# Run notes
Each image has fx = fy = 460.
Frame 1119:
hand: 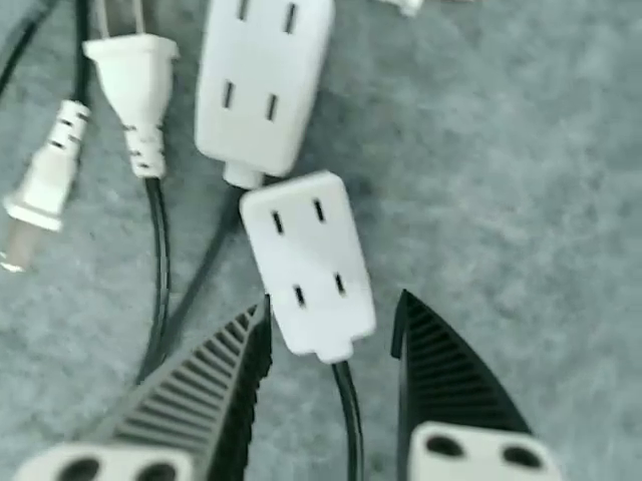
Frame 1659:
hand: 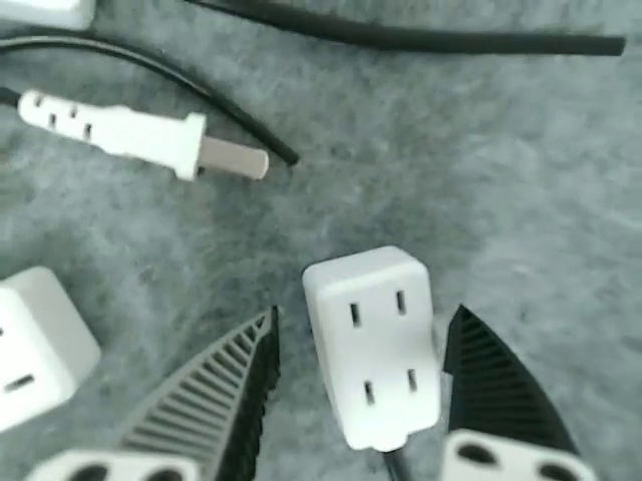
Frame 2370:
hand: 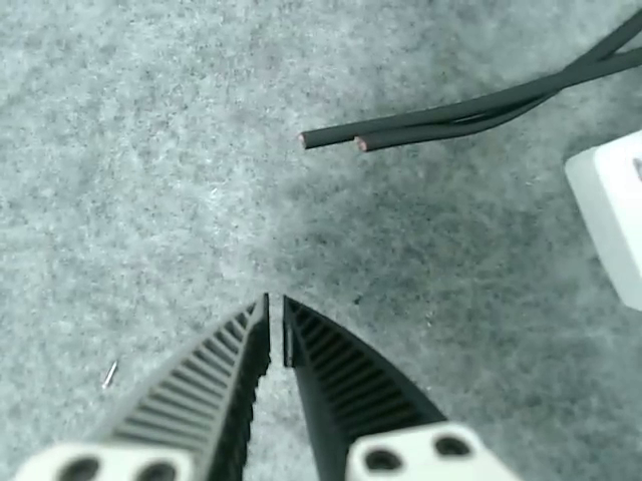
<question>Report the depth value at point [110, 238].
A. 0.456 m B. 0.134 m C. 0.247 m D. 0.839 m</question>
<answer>B. 0.134 m</answer>
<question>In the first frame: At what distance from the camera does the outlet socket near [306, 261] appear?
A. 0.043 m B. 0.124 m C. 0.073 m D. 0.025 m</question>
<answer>B. 0.124 m</answer>
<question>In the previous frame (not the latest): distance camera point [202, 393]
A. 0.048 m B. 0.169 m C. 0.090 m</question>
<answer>C. 0.090 m</answer>
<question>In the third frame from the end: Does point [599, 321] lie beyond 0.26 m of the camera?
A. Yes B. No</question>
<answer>B. No</answer>
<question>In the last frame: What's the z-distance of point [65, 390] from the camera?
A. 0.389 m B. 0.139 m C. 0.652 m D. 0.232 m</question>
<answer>B. 0.139 m</answer>
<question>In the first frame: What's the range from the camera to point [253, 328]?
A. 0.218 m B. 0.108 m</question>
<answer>B. 0.108 m</answer>
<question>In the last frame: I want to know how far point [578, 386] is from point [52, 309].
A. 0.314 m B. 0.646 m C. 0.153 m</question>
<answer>C. 0.153 m</answer>
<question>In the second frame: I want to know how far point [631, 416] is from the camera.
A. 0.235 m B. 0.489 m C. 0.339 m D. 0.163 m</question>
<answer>D. 0.163 m</answer>
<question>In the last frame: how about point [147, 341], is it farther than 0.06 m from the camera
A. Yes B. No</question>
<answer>A. Yes</answer>
